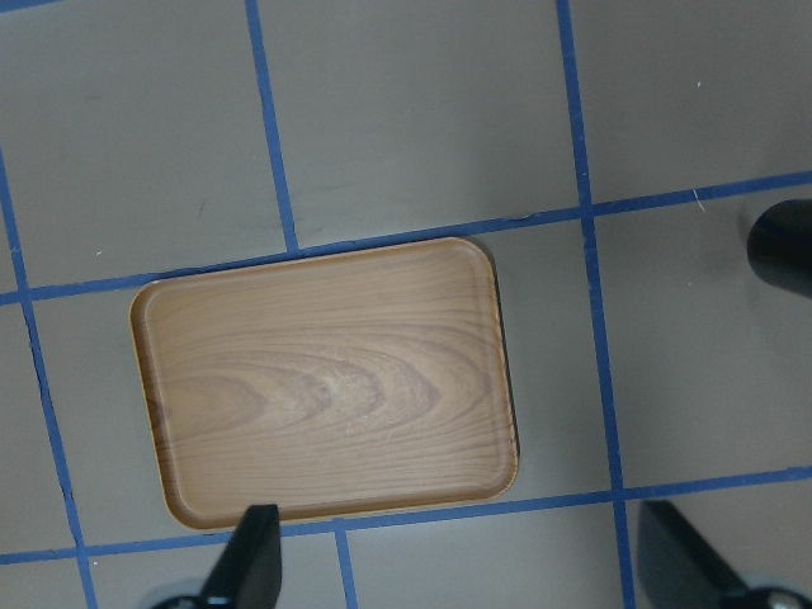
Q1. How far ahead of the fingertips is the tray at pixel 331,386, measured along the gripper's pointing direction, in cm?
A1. 33.8 centimeters

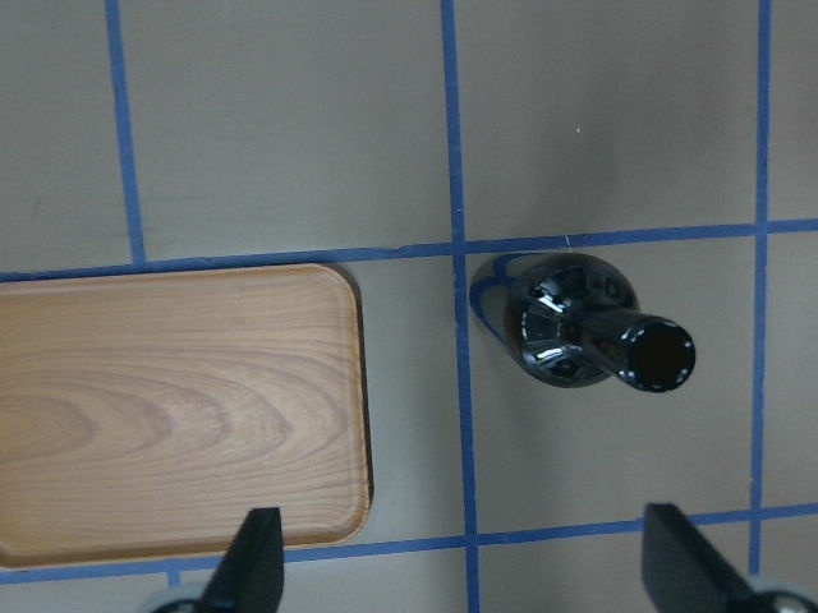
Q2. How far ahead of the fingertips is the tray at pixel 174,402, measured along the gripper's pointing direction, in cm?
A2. 29.5 centimeters

